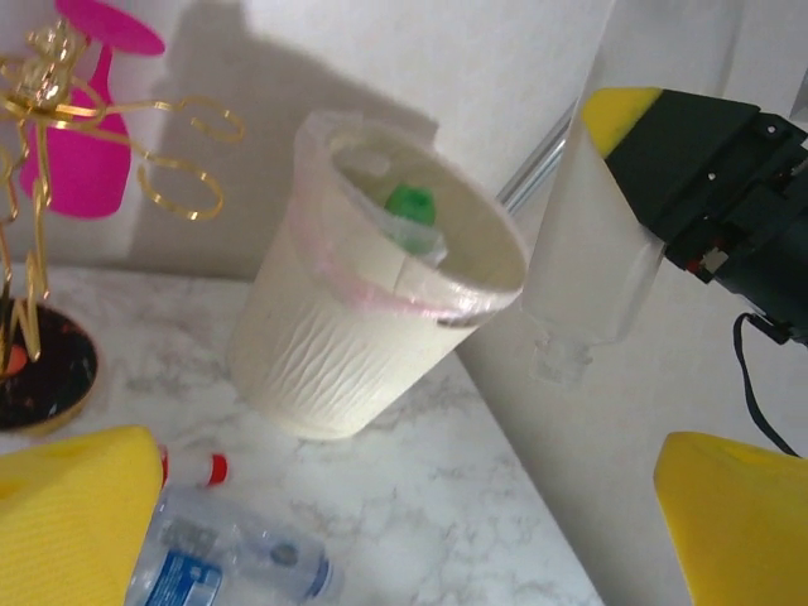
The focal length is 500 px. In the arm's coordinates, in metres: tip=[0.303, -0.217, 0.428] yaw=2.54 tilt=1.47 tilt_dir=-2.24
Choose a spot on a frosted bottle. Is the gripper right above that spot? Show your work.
Frosted bottle: pixel (591, 246)
Spot straight below the gripper: below the picture
Error right in the picture ≈ 0.097 m
Error up in the picture ≈ 0.152 m
Picture right, in the arm's axes = (cos(yaw), sin(yaw)) = (cos(2.54), sin(2.54)) = (-0.824, 0.566)
Picture up, in the arm's axes = (-sin(yaw), cos(yaw)) = (-0.566, -0.824)
Move = error right × picture right + error up × picture up = 0.097 × (-0.824, 0.566) + 0.152 × (-0.566, -0.824) = (-0.166, -0.070) m
Target = tip + move = (0.303, -0.217) + (-0.166, -0.070) = (0.137, -0.287) m
Length of the move = √((-0.166)² + (-0.070)²) = 0.180 m
Lined up (within 0.02 m)? 0.180 ≥ 0.02, so no
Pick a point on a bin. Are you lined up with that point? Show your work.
Bin: pixel (341, 355)
Spot straight below the gripper: below the picture
Error right in the picture ≈ 0.081 m
Error up in the picture ≈ 0.306 m
Picture right, in the arm's axes = (cos(yaw), sin(yaw)) = (cos(2.54), sin(2.54)) = (-0.824, 0.566)
Picture up, in the arm's axes = (-sin(yaw), cos(yaw)) = (-0.566, -0.824)
Move = error right × picture right + error up × picture up = 0.081 × (-0.824, 0.566) + 0.306 × (-0.566, -0.824) = (-0.240, -0.206) m
Target = tip + move = (0.303, -0.217) + (-0.240, -0.206) = (0.063, -0.423) m
Length of the move = √((-0.240)² + (-0.206)²) = 0.316 m
Lined up (within 0.02 m)? 0.316 ≥ 0.02, so no
